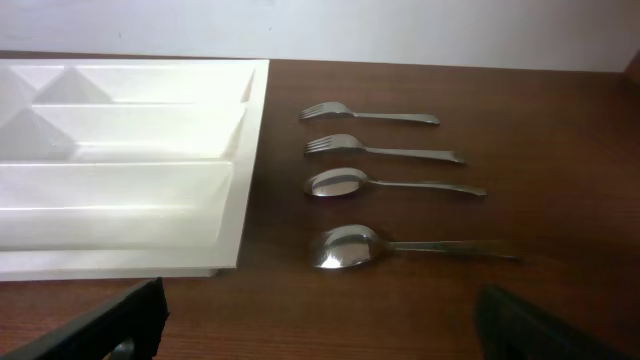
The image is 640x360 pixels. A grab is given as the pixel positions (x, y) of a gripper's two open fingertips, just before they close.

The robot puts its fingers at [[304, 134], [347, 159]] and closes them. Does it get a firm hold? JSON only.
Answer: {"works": false, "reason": "slips"}

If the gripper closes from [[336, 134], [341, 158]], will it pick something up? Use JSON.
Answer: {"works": true}

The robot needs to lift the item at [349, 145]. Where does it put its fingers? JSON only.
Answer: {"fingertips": [[337, 131], [344, 163]]}

